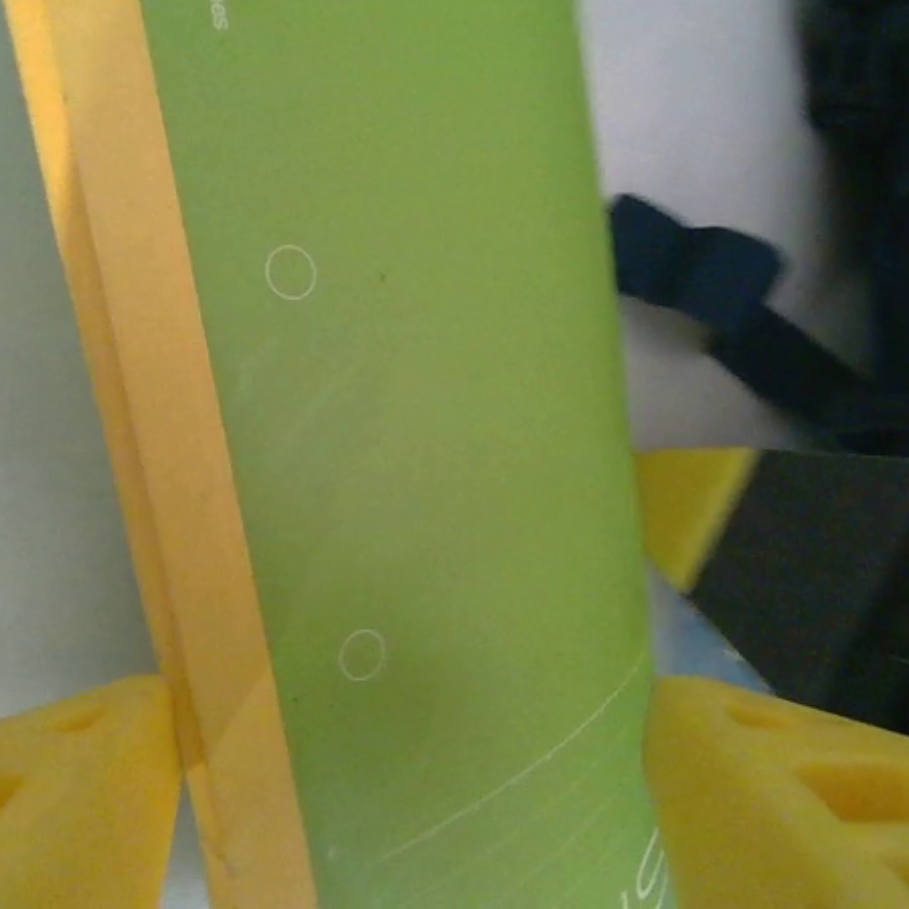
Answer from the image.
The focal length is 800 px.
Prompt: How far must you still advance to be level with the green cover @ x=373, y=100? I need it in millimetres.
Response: 36 mm

